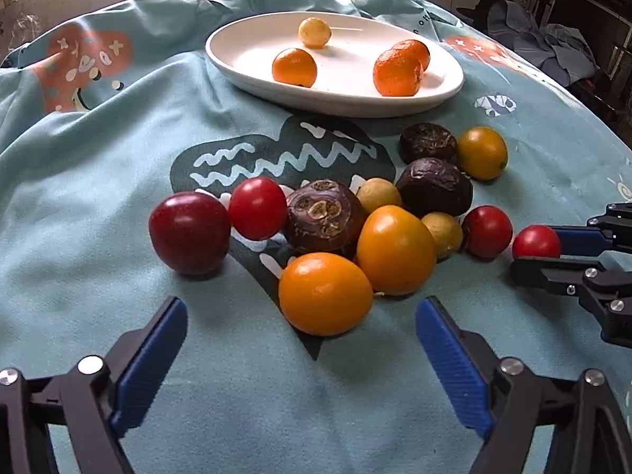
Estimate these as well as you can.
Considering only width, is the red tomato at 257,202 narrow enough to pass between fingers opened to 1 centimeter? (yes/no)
No
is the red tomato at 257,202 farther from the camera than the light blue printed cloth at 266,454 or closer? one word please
farther
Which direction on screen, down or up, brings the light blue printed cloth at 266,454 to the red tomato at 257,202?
up
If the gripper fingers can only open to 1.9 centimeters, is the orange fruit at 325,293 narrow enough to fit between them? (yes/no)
No
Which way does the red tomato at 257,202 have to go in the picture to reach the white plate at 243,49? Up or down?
up
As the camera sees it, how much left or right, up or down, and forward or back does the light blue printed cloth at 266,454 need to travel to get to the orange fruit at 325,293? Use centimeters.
right by 2.3; up by 6.2; forward by 2.3
